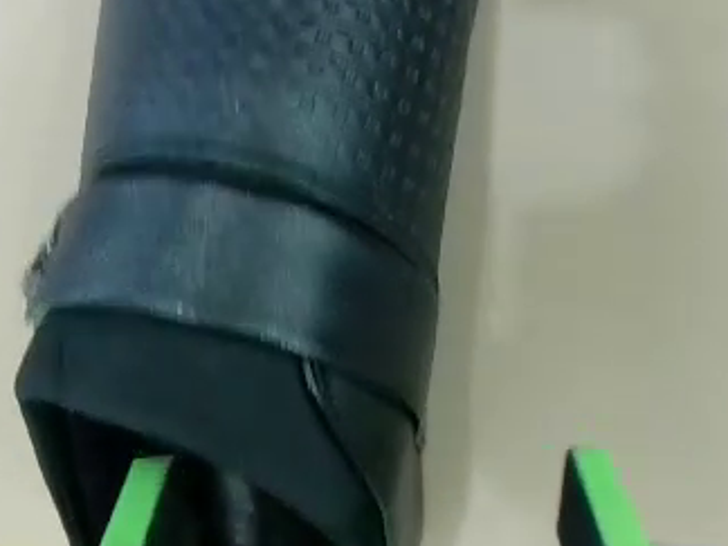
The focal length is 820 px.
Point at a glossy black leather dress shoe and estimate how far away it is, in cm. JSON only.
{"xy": [234, 295], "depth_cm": 12.1}
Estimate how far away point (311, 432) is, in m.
0.117
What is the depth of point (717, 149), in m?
0.180
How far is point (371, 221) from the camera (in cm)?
13.6
